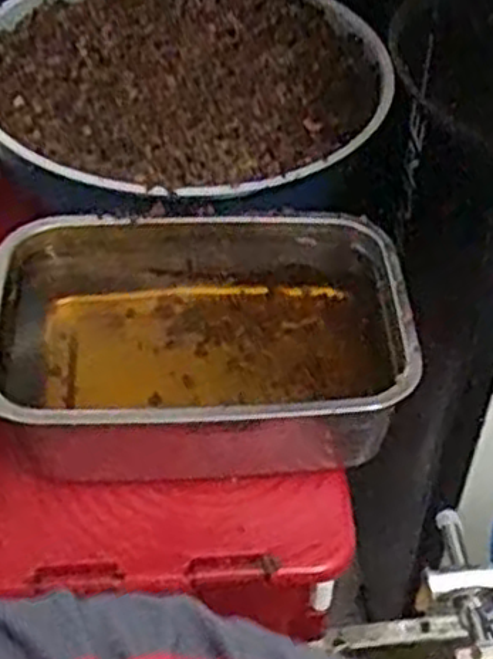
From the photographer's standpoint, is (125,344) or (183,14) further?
(183,14)

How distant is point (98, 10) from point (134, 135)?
0.090 m

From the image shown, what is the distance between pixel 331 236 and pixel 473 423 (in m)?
0.138

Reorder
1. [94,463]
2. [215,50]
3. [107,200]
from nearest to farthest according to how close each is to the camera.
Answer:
[94,463] → [107,200] → [215,50]

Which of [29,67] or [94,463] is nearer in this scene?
[94,463]

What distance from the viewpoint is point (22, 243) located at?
52.9 centimetres

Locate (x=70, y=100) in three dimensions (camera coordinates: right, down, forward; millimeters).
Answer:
(-110, -144, 632)

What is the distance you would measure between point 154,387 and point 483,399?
0.188 metres

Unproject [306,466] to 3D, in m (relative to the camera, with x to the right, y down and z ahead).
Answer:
(0.032, 0.074, 0.501)

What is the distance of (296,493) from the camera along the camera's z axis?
49.1 centimetres

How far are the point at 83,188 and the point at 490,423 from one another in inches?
10.61

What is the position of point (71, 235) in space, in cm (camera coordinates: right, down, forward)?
(-9.5, -5.1, 53.6)

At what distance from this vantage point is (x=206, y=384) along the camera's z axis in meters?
0.500

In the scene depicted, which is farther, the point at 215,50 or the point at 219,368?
the point at 215,50

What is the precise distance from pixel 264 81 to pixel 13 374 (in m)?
0.232

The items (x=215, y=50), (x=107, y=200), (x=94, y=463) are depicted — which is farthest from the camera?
(x=215, y=50)

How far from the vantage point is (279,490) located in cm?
49.2

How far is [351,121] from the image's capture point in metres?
0.582

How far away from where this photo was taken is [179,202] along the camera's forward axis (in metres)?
0.538

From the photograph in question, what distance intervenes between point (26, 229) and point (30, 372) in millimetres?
82

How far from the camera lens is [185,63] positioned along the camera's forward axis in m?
0.608

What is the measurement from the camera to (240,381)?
1.636 feet

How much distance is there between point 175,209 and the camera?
1.764 feet
